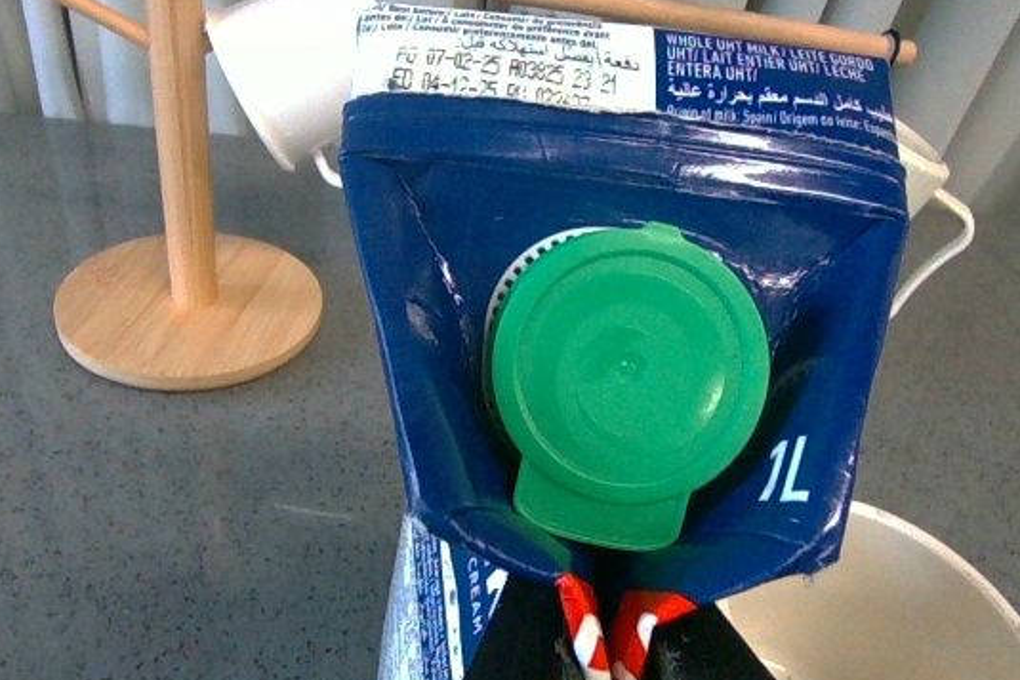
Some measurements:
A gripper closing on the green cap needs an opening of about 0.03 metres.
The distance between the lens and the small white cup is 0.30 metres.
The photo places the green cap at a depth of 0.08 metres.
